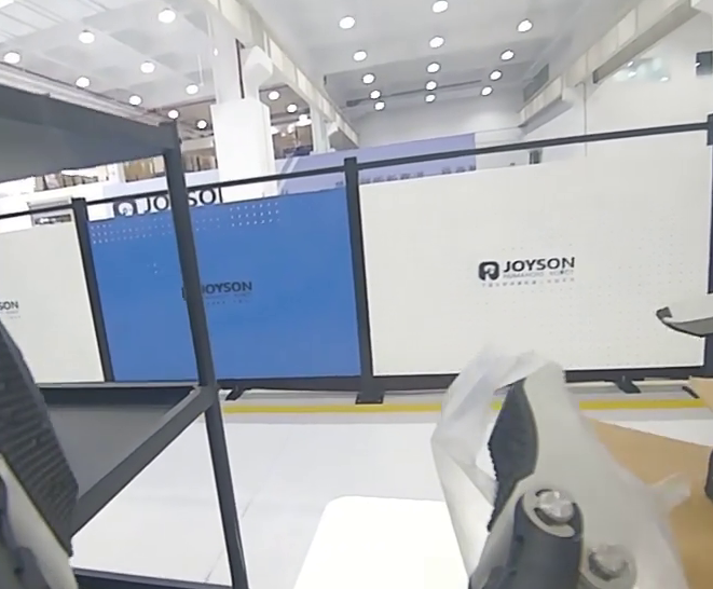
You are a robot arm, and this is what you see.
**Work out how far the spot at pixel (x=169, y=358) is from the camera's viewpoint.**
It's 2659 mm away.

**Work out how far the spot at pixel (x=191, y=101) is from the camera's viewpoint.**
It's 6112 mm away.

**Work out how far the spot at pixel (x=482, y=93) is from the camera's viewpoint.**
It's 6330 mm away.

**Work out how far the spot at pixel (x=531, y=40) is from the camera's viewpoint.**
It's 6148 mm away.

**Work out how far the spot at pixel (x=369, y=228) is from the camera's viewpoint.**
It's 2486 mm away.

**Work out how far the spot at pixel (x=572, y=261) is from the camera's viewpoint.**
It's 2425 mm away.

